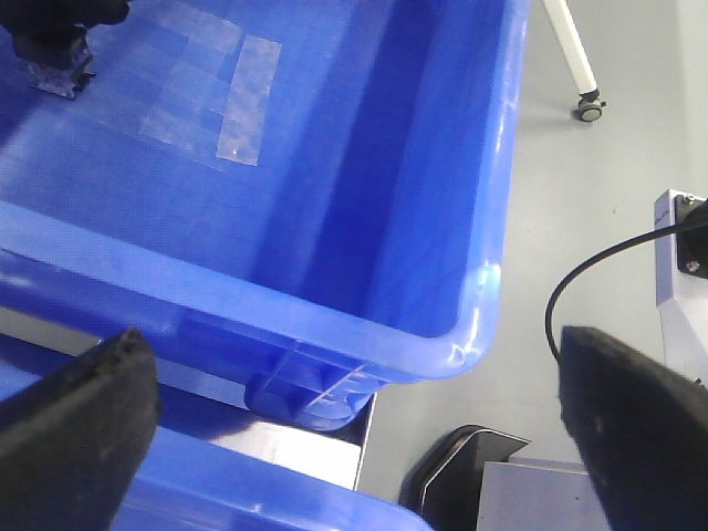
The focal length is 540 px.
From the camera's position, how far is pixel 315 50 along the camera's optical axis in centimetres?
47.0

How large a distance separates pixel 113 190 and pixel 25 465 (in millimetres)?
325

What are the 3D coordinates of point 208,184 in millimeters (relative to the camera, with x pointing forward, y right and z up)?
(382, -103, 40)

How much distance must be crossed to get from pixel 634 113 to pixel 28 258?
1846mm

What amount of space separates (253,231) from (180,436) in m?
0.224

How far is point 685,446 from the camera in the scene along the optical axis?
0.223 feet

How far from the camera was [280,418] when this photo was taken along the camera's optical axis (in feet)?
1.026

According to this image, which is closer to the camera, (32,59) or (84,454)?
(84,454)

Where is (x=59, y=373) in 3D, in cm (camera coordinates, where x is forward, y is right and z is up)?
(7.4, -4.0, -1.8)

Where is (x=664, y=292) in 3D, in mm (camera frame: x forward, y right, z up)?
(464, 262, -44)

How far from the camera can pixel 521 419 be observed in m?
1.178

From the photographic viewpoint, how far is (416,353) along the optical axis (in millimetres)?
192

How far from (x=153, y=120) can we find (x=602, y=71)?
1724mm

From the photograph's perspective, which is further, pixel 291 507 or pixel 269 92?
pixel 269 92

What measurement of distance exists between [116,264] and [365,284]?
0.220m

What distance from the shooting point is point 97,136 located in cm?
37.1

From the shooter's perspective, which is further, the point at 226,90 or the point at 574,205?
the point at 574,205

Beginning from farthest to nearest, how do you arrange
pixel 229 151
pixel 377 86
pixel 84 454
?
1. pixel 377 86
2. pixel 229 151
3. pixel 84 454

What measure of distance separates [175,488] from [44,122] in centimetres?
29.9

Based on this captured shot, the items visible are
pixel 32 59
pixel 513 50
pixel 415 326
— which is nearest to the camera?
pixel 415 326

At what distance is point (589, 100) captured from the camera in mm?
1613

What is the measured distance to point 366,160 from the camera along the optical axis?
430 mm

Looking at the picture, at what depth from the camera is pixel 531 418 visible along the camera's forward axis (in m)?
1.183
